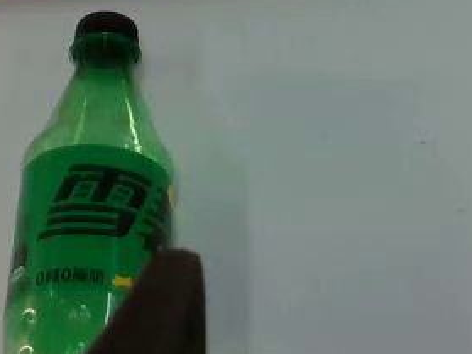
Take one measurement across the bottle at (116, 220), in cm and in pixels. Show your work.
Physical size: about 5.7 cm
Edges: (19, 208), (170, 227)
Apparent size = sqrt((170 - 19)^2 + (227 - 208)^2) = 152 px
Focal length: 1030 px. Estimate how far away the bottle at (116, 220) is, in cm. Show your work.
Depth = focal length * physical size / apparent size = 1030 * 5.7 / 152 = 38.6 cm
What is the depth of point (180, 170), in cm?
45.4
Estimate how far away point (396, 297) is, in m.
0.412
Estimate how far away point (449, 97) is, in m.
0.473
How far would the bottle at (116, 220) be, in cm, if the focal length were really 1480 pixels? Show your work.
Depth = focal length * physical size / apparent size = 1480 * 5.7 / 152 = 55.5 cm
